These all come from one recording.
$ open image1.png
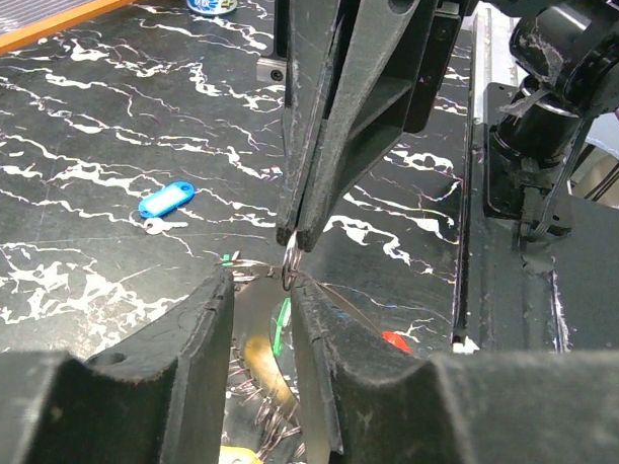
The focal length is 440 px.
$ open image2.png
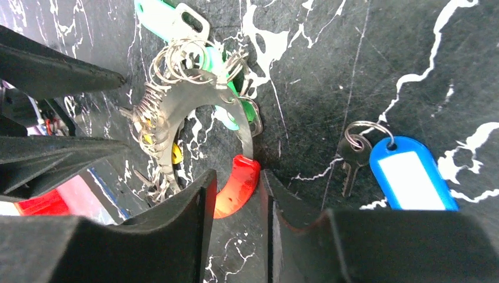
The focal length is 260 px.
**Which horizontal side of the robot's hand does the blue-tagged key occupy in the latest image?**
right

